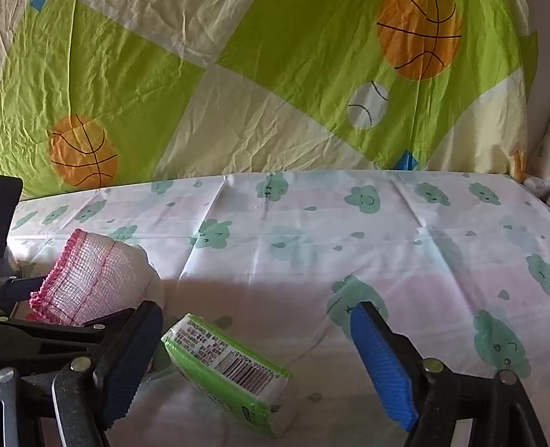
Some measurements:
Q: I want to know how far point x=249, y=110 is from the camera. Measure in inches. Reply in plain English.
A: In this image, the depth of point x=249, y=110 is roughly 15.3 inches.
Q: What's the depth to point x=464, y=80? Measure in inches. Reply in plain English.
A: Point x=464, y=80 appears at a camera distance of 12.6 inches.
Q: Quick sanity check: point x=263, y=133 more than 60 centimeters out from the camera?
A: no
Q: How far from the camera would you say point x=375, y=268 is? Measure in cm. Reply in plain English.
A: Point x=375, y=268 lies at roughly 23.7 centimeters from the camera.
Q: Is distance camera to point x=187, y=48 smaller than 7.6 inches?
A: no
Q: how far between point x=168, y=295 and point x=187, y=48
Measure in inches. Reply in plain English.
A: The estimated distance from point x=187, y=48 to point x=168, y=295 is 12.0 inches.
